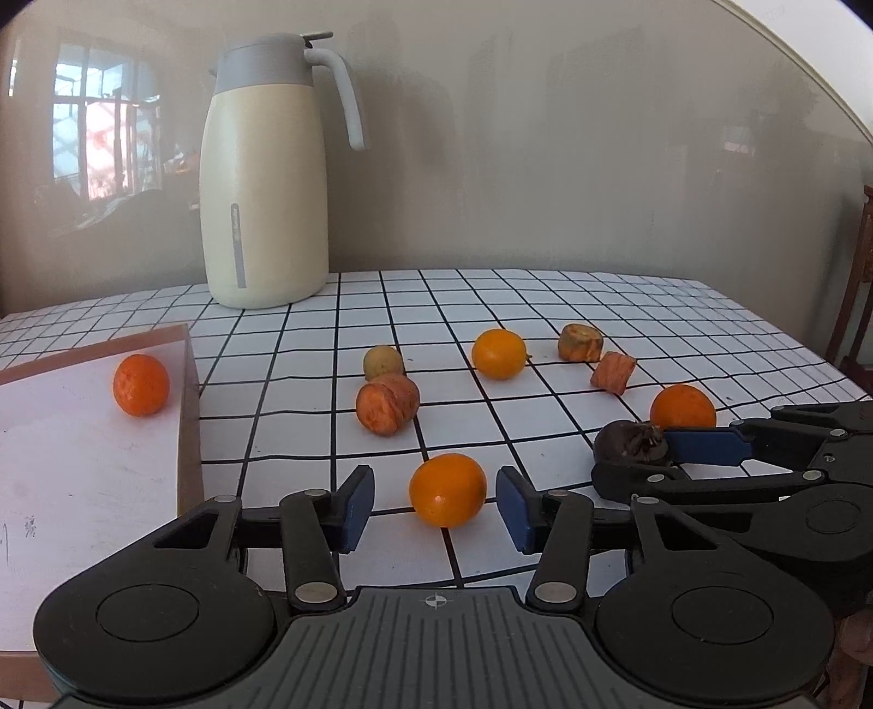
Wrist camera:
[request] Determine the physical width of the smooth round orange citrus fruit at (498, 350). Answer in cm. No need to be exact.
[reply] 4
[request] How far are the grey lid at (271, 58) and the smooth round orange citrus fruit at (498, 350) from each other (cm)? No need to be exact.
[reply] 32
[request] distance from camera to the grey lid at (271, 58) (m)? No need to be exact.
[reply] 0.26
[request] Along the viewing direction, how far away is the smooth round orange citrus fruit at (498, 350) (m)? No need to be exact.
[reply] 0.26
